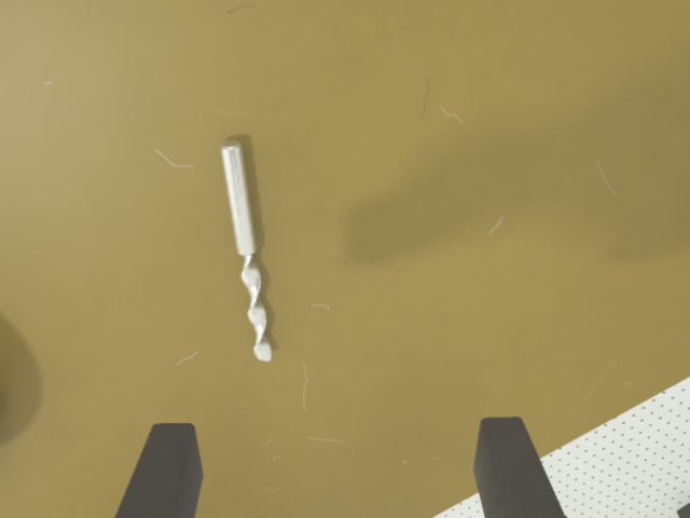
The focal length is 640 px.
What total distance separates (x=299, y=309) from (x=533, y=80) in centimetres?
9.8

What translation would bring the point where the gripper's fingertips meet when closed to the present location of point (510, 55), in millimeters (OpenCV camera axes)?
(44, -94, 19)

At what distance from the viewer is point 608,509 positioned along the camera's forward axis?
1650 mm

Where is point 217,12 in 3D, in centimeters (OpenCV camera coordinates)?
(-3.1, -6.0, 15.6)

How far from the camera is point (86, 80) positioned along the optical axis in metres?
0.165

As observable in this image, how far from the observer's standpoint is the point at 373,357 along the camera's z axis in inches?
8.61

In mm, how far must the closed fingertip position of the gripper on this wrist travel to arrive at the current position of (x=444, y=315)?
77

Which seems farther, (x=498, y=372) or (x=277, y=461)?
(x=277, y=461)

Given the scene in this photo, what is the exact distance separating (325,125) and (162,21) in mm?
48

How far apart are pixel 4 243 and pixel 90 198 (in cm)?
3.2

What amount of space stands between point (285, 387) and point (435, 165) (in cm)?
9.7

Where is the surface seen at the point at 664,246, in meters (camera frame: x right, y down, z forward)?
(0.098, -0.004, 0.196)

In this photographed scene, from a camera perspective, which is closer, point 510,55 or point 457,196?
point 510,55

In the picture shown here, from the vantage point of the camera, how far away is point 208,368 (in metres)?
0.220

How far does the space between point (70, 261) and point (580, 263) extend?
0.156 metres

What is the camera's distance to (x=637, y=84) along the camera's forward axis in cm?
16.8

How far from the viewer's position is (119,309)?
205 mm

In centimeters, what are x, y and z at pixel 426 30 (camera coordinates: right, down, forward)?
(2.0, -5.7, 16.0)

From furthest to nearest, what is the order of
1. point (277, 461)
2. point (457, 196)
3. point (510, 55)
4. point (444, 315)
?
point (277, 461) > point (444, 315) > point (457, 196) > point (510, 55)

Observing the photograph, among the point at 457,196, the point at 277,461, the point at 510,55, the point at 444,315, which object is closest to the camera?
the point at 510,55

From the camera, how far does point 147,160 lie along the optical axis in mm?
177

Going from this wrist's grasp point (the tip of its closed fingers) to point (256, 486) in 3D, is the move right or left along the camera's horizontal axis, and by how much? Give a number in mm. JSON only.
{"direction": "left", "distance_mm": 34}

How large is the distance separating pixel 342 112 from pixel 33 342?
0.128m

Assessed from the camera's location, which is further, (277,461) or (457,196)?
(277,461)

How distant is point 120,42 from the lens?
16.0cm

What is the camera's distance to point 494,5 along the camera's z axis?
0.157 meters

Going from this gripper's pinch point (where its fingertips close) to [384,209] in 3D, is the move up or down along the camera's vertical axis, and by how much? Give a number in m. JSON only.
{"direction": "up", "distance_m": 0.057}
